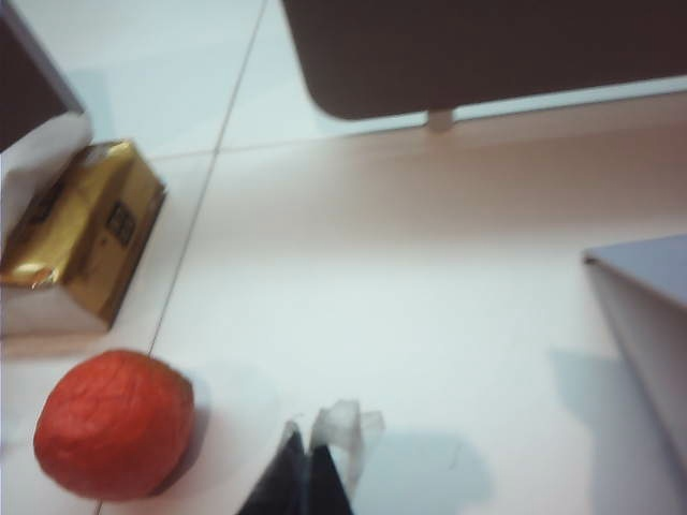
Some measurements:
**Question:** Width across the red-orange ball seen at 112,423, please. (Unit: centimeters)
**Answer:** 7.1 cm

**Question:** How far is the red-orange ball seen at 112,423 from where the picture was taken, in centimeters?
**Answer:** 22.1 cm

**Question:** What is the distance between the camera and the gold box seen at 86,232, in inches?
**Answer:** 12.7 in

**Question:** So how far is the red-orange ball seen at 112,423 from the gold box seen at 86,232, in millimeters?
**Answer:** 153 mm

